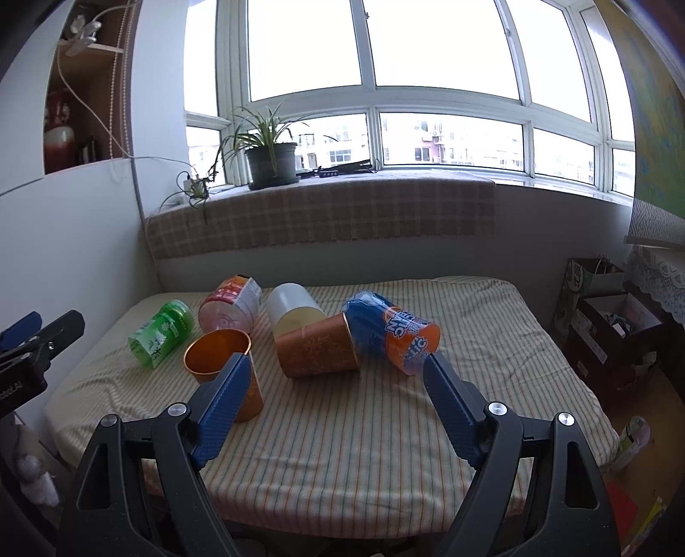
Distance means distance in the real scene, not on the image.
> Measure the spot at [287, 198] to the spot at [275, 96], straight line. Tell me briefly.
Looks like 93.7 cm.
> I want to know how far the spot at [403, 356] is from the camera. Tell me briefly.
26.4 cm, roughly.
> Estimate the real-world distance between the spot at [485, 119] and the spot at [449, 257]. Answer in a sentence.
The distance is about 106.5 cm.
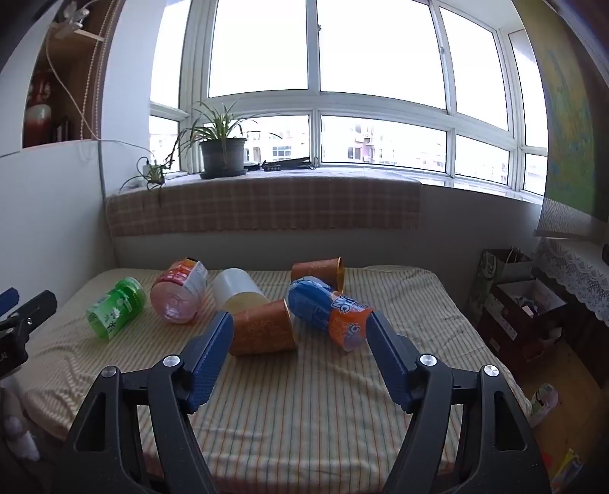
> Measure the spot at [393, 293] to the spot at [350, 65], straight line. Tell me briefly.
Looks like 133.5 cm.
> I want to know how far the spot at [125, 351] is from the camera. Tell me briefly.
25.7 cm, roughly.
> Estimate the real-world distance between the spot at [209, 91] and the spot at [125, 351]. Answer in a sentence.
The distance is about 137.0 cm.
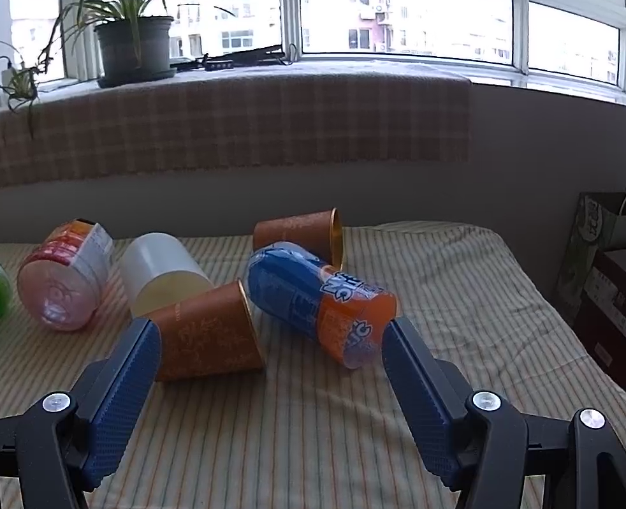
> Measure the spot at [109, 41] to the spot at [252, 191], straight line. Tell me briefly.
Looks like 36.5 cm.
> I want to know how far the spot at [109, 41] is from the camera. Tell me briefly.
52.6 cm, roughly.
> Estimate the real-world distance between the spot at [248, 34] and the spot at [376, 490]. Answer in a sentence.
The distance is about 131.3 cm.
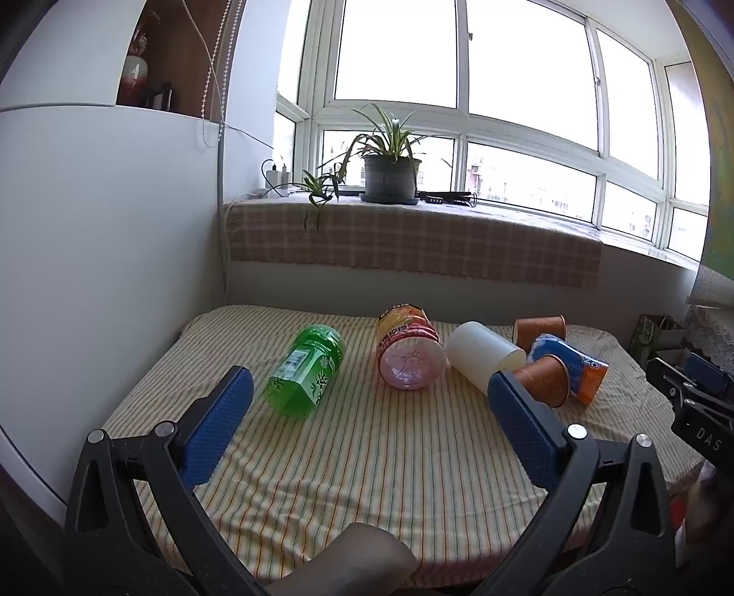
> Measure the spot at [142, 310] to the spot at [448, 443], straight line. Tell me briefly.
Looks like 48.6 cm.
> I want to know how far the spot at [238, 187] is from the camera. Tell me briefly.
62.1 cm, roughly.
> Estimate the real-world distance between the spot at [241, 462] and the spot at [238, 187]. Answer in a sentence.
The distance is about 62.1 cm.
